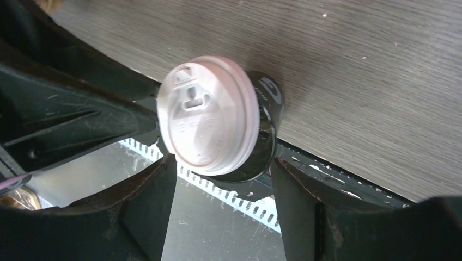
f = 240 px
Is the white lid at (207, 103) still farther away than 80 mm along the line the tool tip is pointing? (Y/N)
N
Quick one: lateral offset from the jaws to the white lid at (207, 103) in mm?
The TCP must translate sideways to align with the white lid at (207, 103), by 11 mm left.
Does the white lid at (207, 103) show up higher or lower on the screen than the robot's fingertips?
The white lid at (207, 103) is higher in the frame.
